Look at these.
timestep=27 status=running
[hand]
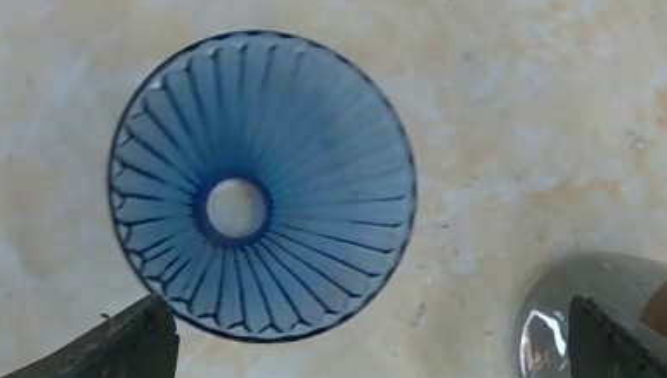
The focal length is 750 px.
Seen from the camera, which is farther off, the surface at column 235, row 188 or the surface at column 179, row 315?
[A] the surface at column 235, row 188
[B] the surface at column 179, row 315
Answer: [A] the surface at column 235, row 188
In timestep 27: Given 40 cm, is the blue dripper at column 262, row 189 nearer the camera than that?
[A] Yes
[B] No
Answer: [A] Yes
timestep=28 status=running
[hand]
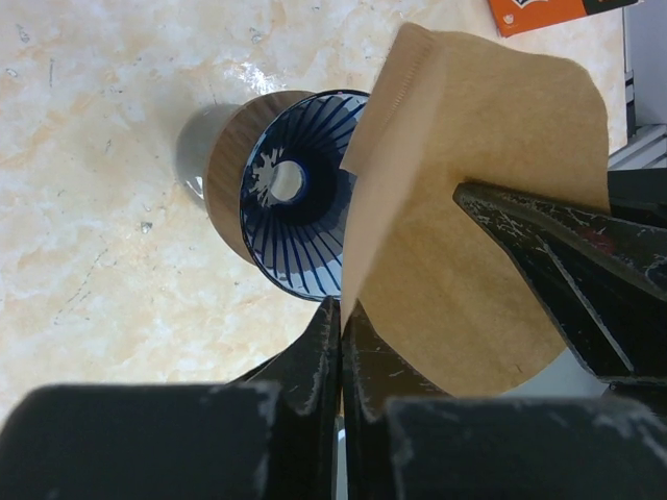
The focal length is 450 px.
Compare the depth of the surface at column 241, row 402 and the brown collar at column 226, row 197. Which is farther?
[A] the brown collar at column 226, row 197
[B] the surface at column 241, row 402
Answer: [A] the brown collar at column 226, row 197
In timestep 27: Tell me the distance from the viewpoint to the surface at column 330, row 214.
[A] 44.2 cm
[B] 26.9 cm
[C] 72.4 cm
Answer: [B] 26.9 cm
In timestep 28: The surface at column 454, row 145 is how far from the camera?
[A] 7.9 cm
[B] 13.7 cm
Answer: [B] 13.7 cm
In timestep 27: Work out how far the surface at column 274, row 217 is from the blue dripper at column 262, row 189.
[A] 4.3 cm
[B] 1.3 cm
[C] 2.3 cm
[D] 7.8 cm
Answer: [B] 1.3 cm
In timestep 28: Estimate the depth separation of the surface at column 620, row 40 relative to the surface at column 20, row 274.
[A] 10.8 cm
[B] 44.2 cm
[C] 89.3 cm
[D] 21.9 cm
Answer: [D] 21.9 cm
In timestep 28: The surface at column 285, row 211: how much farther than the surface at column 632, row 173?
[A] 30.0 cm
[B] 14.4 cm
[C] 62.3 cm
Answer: [B] 14.4 cm
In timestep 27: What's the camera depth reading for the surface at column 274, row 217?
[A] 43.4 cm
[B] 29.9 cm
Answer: [B] 29.9 cm
